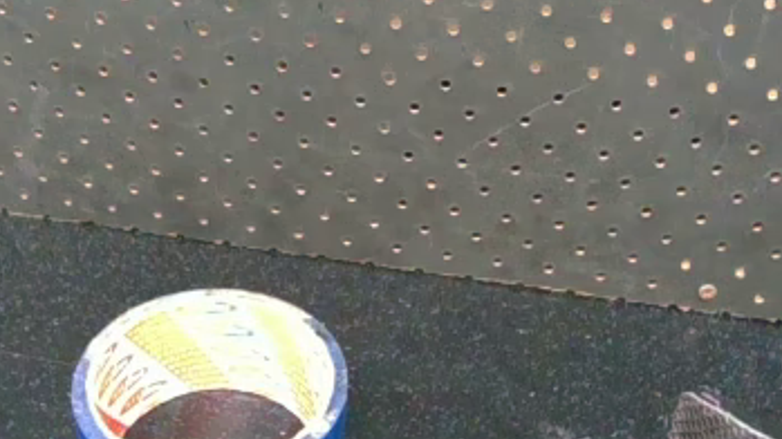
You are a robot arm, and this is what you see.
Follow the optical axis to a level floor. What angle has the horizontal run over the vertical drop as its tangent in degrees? roughly 59°
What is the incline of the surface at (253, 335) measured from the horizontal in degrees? roughly 87°
